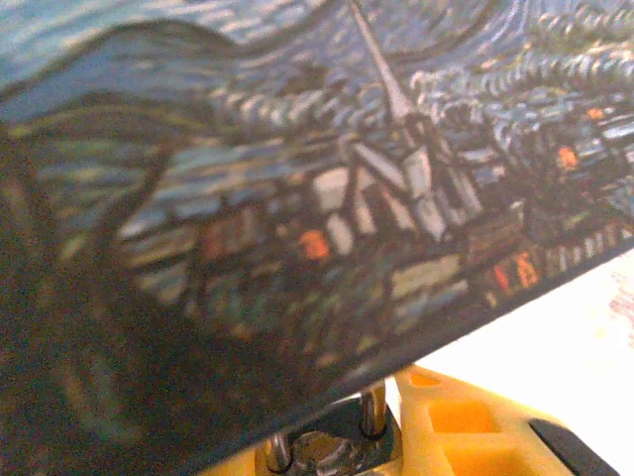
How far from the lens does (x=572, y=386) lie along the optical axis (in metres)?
0.31

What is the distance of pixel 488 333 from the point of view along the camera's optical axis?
24.4cm

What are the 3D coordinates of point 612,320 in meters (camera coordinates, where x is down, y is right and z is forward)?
(0.067, 0.240, 0.313)

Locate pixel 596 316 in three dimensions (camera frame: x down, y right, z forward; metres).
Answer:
(0.061, 0.218, 0.301)

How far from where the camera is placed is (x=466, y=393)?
7.2cm

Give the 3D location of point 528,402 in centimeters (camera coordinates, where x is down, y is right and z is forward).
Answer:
(12.2, 15.5, 28.5)

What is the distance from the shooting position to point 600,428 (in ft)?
1.15

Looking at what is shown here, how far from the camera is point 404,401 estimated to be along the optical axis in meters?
0.07

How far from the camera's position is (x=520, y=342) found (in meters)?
0.26

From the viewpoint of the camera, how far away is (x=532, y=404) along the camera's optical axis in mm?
289

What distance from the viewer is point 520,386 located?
27.5 cm

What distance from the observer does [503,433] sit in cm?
5.9

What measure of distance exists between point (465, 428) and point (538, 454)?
11 millimetres

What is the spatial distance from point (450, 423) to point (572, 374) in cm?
30.9

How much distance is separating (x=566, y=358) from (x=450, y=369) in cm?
12.5

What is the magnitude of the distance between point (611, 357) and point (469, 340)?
18.5cm
